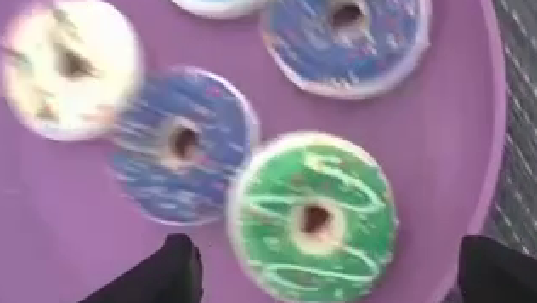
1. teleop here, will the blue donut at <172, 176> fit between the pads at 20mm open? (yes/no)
no
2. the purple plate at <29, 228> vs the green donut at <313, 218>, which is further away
the purple plate
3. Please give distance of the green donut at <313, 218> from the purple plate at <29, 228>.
approximately 102mm
